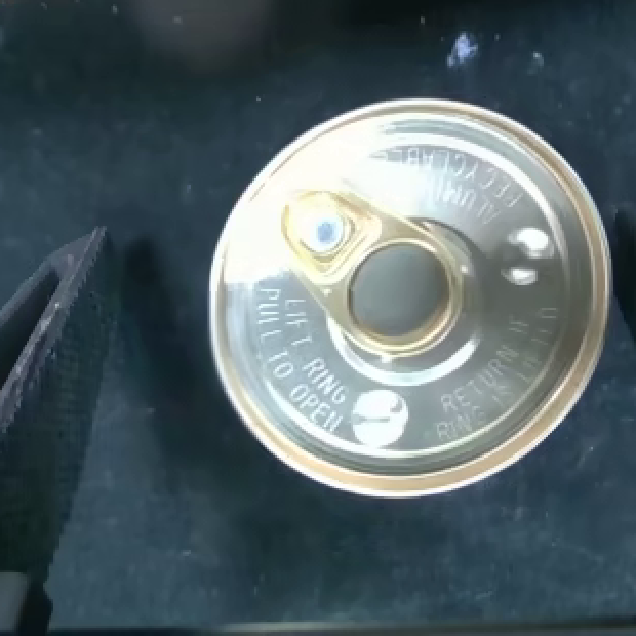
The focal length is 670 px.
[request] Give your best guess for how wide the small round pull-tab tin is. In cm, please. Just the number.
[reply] 6.0
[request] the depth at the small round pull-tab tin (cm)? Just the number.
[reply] 10.0
